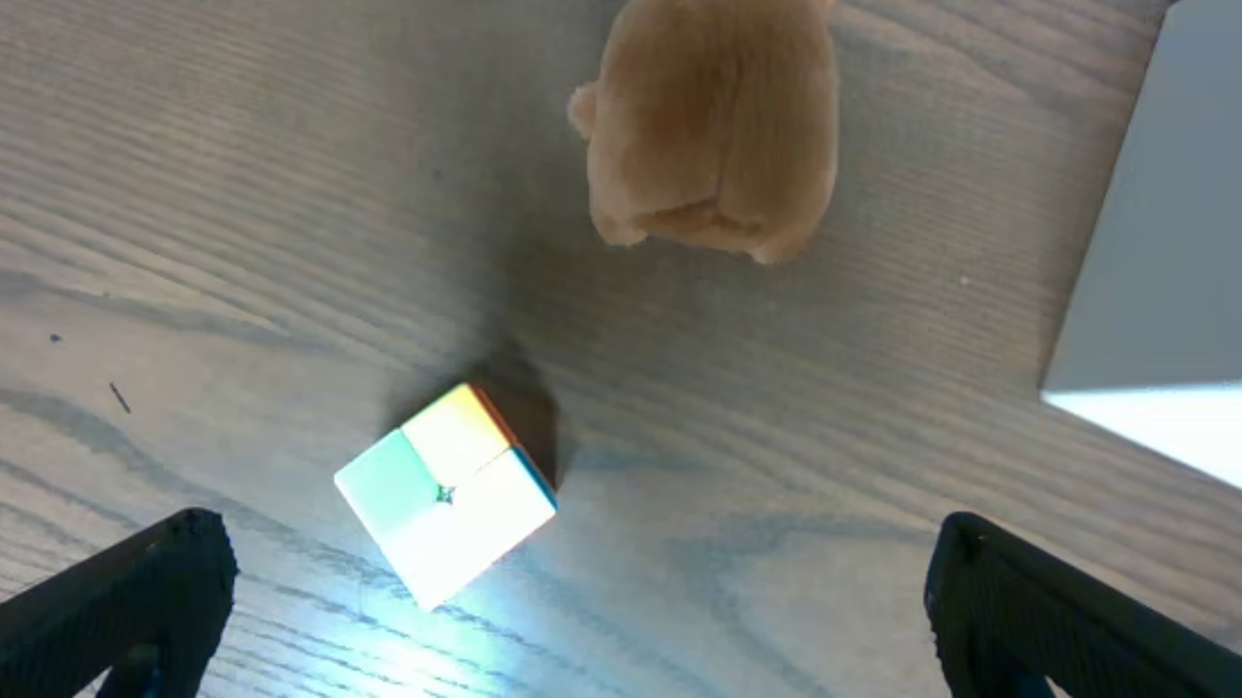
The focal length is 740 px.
Does the small multicoloured cube surpass 4 cm in width? True or false? -> True
I want to know how far the small multicoloured cube is from the camera. Give it in cm. Roughly is fine. -> 22 cm
Give me the range from the camera to the plush. Give it in cm. Roughly is fine. -> 22 cm
